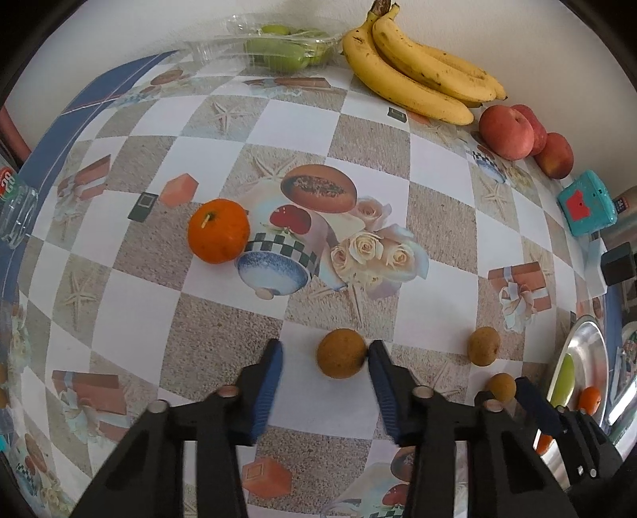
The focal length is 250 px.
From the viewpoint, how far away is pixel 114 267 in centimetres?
12.9

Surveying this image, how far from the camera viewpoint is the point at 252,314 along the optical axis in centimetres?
13.6

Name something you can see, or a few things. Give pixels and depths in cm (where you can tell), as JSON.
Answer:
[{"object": "clear container", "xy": [16, 211]}, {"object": "orange", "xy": [218, 231], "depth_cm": 11.8}]

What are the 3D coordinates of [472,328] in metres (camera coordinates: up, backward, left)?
(-0.035, -0.152, -0.109)

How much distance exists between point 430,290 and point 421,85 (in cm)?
21.6

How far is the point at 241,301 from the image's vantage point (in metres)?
0.14

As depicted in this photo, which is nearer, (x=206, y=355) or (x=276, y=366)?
(x=276, y=366)

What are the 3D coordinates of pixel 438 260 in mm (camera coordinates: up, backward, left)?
(14, -161, -83)

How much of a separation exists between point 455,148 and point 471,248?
11.7 cm

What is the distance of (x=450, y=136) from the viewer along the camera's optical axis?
8.03 inches

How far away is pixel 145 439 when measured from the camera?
0.160 ft

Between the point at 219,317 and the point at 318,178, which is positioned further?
the point at 318,178

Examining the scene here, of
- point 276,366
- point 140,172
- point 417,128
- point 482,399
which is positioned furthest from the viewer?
point 417,128

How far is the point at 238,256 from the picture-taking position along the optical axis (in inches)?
5.69

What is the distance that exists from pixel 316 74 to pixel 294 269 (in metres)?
0.24

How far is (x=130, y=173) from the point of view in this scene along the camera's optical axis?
0.15 meters

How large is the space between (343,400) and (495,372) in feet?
0.41

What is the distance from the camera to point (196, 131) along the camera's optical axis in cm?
16.3
